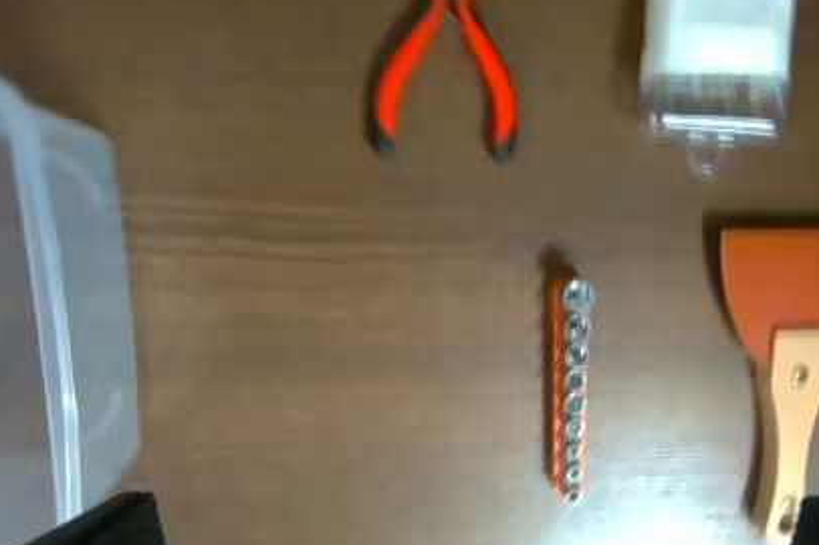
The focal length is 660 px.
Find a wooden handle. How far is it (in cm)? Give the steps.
Pixel: (795, 380)
Endpoints: (760, 528), (804, 329)
Apparent size = sqrt((804 - 760)**2 + (528 - 329)**2) = 204 px
Real size ~ 11.8 cm
Distance from the camera = focal length * real size / apparent size = 660 * 11.8 / 204 = 38.2 cm
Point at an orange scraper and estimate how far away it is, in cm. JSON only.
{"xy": [805, 275], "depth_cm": 34.7}
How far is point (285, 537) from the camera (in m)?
0.348
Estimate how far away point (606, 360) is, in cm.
35.5
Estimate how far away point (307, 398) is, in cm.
33.9
